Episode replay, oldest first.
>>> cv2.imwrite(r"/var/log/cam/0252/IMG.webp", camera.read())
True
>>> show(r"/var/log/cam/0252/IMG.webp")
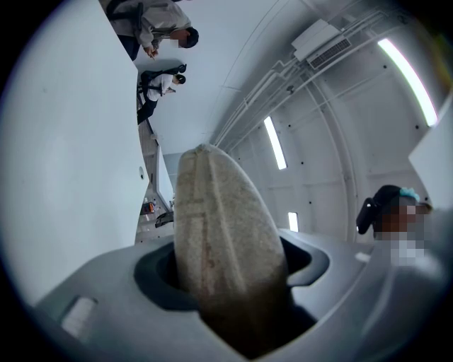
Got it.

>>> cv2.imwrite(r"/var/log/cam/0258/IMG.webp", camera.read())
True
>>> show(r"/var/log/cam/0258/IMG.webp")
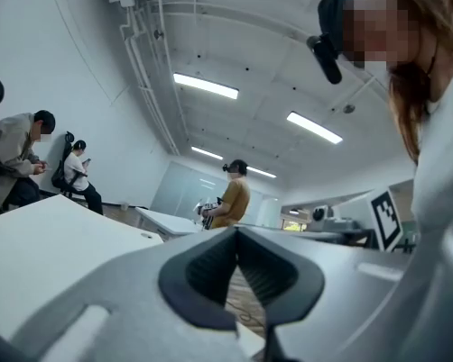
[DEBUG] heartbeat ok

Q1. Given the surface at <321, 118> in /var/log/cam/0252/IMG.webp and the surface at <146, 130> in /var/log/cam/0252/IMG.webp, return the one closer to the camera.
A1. Looks like the surface at <321, 118> in /var/log/cam/0252/IMG.webp.

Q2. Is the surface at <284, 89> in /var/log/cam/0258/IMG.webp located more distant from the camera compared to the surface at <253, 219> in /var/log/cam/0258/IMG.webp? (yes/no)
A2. No.

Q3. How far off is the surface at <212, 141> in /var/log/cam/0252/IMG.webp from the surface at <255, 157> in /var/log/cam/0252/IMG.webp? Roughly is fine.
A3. Approximately 2.3 m.

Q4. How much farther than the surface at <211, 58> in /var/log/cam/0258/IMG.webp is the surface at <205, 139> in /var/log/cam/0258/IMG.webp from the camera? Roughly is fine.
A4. Depth difference is 2.9 m.

